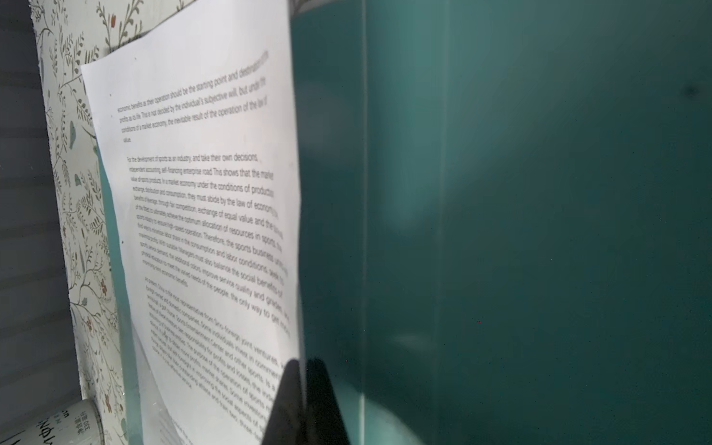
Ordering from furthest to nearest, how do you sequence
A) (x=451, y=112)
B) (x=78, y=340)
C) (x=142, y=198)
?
1. (x=78, y=340)
2. (x=142, y=198)
3. (x=451, y=112)

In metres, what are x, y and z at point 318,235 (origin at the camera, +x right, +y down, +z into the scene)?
(-0.012, 0.004, 0.101)

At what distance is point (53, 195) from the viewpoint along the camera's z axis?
36.4 centimetres

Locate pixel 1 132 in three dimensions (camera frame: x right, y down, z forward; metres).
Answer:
(-0.415, -0.098, 0.314)

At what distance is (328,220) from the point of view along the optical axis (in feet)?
0.32

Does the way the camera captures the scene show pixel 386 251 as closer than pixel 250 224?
Yes

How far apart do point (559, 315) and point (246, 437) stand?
0.14 metres

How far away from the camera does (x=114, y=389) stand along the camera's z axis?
0.921 feet

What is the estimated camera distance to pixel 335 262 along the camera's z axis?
99 millimetres

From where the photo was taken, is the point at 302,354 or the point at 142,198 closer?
the point at 302,354

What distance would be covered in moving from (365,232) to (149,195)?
0.14 metres

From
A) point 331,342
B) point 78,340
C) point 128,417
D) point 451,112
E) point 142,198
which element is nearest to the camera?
point 451,112

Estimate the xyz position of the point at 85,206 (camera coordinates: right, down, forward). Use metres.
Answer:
(-0.247, -0.013, 0.262)

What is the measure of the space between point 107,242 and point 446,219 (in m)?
0.27

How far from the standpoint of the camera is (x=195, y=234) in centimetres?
14.2

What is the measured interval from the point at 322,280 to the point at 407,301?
0.094 ft

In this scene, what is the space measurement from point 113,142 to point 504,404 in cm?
23.3

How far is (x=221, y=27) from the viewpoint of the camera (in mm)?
106

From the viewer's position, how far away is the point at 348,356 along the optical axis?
10.2cm

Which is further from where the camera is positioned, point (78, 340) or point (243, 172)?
point (78, 340)

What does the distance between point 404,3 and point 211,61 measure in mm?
78

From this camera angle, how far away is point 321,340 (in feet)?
0.35

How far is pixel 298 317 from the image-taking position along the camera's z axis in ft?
0.35
